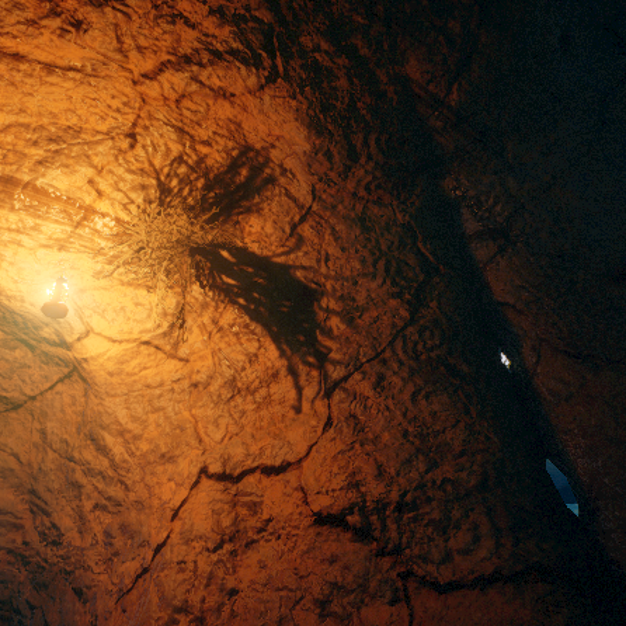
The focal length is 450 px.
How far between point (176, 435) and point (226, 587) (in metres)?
1.78

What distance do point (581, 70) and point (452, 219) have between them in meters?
1.60

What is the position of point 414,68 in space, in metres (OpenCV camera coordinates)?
(0.79, -1.95, 3.75)

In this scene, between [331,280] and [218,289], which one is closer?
[331,280]

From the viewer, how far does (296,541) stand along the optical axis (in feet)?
12.9

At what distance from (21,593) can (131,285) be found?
4.04 m

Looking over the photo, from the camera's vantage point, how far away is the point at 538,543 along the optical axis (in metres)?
3.20

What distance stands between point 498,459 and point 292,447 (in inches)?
73.3

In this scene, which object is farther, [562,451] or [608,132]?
[608,132]

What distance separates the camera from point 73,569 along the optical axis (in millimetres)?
5020

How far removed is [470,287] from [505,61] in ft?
6.56

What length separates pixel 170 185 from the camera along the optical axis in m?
4.71

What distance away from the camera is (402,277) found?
474cm

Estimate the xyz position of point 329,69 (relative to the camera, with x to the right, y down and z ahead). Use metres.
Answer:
(0.11, -1.91, 3.61)

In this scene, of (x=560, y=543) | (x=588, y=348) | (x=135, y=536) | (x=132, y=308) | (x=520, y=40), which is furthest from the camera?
(x=132, y=308)

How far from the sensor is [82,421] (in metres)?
5.64

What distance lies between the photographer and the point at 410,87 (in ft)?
12.7

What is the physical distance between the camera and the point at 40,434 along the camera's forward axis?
5.74 metres

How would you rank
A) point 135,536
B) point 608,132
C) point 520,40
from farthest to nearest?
point 135,536 > point 608,132 > point 520,40

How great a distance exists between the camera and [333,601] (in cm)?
355

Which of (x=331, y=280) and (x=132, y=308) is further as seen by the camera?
(x=132, y=308)

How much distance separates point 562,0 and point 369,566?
15.5ft

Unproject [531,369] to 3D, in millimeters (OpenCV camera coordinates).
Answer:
(1975, 530, 4309)
